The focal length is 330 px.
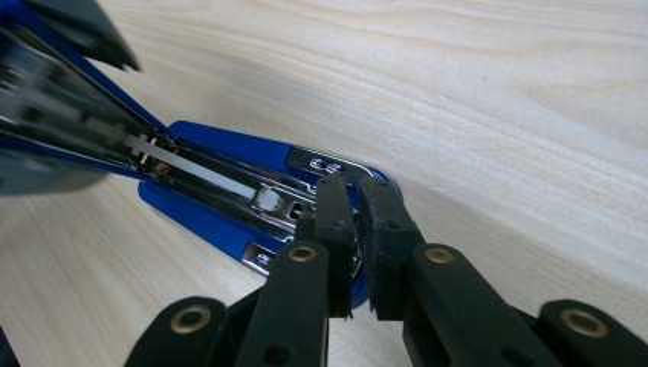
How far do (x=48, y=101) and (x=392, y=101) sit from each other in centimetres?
13.2

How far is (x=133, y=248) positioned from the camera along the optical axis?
7.07 inches

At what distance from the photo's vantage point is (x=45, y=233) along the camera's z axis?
212mm

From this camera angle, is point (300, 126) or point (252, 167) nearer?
point (252, 167)

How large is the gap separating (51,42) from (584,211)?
187mm

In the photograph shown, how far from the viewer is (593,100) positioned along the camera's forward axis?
12.0 centimetres

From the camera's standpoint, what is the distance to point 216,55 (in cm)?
20.5

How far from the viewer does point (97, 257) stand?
18.8 cm

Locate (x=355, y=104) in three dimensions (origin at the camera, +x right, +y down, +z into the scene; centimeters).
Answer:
(1.5, -3.7, 15.6)

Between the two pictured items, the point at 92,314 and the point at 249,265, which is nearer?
the point at 249,265

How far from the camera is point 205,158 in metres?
0.153

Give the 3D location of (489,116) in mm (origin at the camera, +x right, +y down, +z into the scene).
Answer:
(66, -26, 132)

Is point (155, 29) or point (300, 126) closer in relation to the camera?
point (300, 126)

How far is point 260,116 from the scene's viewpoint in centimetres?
17.6

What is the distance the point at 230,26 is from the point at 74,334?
197 millimetres

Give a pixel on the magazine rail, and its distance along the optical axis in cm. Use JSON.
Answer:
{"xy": [231, 184], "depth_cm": 13.5}

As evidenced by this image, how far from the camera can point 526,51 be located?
5.30 inches

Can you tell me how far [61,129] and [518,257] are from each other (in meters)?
0.170
